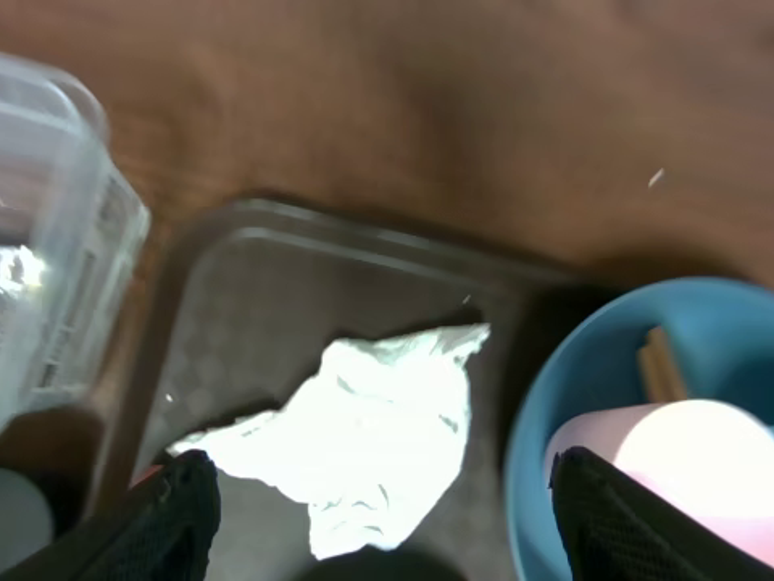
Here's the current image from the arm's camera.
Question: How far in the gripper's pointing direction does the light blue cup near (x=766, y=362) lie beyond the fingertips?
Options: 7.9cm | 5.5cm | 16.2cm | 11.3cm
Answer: 16.2cm

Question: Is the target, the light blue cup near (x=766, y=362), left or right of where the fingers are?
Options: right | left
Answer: right

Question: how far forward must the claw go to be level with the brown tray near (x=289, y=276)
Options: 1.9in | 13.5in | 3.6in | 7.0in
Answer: 7.0in

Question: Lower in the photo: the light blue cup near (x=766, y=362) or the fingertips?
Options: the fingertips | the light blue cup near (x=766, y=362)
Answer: the fingertips

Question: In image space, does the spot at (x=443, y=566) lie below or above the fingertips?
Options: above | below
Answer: below

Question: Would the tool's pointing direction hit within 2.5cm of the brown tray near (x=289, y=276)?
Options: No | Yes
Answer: No

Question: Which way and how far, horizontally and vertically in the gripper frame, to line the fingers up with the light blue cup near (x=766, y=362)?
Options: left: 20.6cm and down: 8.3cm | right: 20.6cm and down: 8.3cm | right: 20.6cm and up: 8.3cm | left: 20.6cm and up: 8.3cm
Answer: right: 20.6cm and down: 8.3cm

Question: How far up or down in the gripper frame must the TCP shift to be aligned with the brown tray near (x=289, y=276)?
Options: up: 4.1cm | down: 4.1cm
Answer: down: 4.1cm

